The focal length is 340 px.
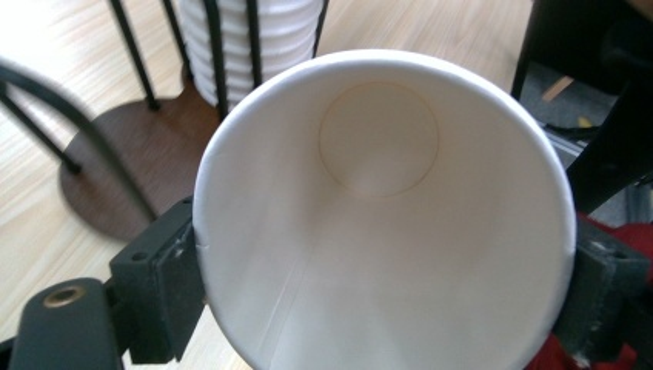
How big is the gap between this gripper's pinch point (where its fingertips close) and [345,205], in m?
0.029

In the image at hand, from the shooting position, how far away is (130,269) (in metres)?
0.061

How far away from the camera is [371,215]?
13.9 centimetres

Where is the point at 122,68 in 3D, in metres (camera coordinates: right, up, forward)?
(-0.162, 0.093, 0.263)

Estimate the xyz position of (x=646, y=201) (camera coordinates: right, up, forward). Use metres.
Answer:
(1.085, -0.054, 1.128)

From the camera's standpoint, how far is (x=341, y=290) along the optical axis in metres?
0.106

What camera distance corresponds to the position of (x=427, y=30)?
36.7 centimetres

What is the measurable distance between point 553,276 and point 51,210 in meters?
0.250

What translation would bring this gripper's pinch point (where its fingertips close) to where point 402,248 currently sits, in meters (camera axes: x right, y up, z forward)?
(0.017, -0.015, 0.004)

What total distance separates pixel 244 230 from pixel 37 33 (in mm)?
302

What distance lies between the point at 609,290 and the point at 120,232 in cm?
21.3

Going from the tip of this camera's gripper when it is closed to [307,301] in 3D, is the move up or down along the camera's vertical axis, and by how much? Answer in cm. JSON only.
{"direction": "down", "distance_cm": 2.7}

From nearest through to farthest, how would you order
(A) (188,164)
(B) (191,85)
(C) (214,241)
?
(C) (214,241)
(A) (188,164)
(B) (191,85)

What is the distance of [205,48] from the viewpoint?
203mm

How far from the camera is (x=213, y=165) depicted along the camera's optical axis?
0.070 metres

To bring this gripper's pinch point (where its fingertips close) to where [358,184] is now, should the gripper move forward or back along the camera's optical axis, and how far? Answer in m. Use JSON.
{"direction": "forward", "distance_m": 0.035}

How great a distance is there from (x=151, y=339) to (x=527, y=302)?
8.0 cm

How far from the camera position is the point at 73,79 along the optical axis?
9.84 inches

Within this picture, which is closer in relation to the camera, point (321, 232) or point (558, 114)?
point (321, 232)

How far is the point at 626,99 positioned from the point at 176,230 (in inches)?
18.92

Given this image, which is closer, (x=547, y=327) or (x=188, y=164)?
(x=547, y=327)

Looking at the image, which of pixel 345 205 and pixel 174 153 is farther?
pixel 174 153

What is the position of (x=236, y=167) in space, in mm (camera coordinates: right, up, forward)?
(-21, 4, 78)

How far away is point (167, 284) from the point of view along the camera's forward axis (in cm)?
6.4

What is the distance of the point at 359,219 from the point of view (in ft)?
0.448

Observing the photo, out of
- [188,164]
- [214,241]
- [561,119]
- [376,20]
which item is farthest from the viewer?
[561,119]

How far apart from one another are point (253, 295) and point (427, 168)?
0.085m
